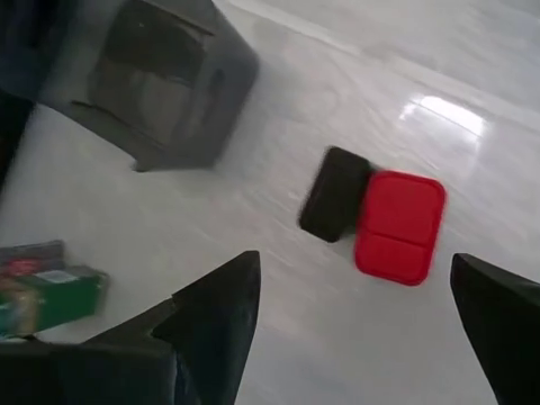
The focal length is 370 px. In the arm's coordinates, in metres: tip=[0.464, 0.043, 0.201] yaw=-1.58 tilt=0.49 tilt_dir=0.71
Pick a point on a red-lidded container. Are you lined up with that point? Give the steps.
Red-lidded container: at (402, 226)
Where the gripper would land: (408, 236)
Gap right in the image ≈ -0.004 m
Gap up in the image ≈ 0.005 m
Image right, in the arm's axes = (cos(yaw), sin(yaw)) = (cos(-1.58), sin(-1.58)) = (-0.009, -1.000)
Image up, in the arm's axes = (-sin(yaw), cos(yaw)) = (1.000, -0.009)
Move = gap right × image right + gap up × image up = -0.004 × (-0.009, -1.000) + 0.005 × (1.000, -0.009) = (0.005, 0.004) m
Goal = tip + move = (0.464, 0.043) + (0.005, 0.004) = (0.469, 0.047) m
Distance to move = √(0.005² + 0.004²) = 0.006 m
Lined up (within 0.02 m)? 0.006 < 0.02, so yes
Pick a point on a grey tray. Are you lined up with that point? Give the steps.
Grey tray: at (152, 78)
Where the gripper would land: (408, 236)
Gap right in the image ≈ -0.258 m
Gap up in the image ≈ 0.146 m
Image right, in the arm's axes = (cos(yaw), sin(yaw)) = (cos(-1.58), sin(-1.58)) = (-0.009, -1.000)
Image up, in the arm's axes = (-sin(yaw), cos(yaw)) = (1.000, -0.009)
Move = gap right × image right + gap up × image up = -0.258 × (-0.009, -1.000) + 0.146 × (1.000, -0.009) = (0.148, 0.257) m
Goal = tip + move = (0.464, 0.043) + (0.148, 0.257) = (0.612, 0.300) m
Distance to move = √(0.148² + 0.257²) = 0.297 m
Lined up (within 0.02 m)? 0.297 ≥ 0.02, so no
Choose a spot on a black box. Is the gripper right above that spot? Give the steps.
Black box: at (334, 194)
Where the gripper would land: (408, 236)
Gap right in the image ≈ -0.045 m
Gap up in the image ≈ 0.026 m
Image right, in the arm's axes = (cos(yaw), sin(yaw)) = (cos(-1.58), sin(-1.58)) = (-0.009, -1.000)
Image up, in the arm's axes = (-sin(yaw), cos(yaw)) = (1.000, -0.009)
Move = gap right × image right + gap up × image up = -0.045 × (-0.009, -1.000) + 0.026 × (1.000, -0.009) = (0.026, 0.045) m
Goal = tip + move = (0.464, 0.043) + (0.026, 0.045) = (0.490, 0.088) m
Distance to move = √(0.026² + 0.045²) = 0.052 m
Lined up (within 0.02 m)? 0.052 ≥ 0.02, so no
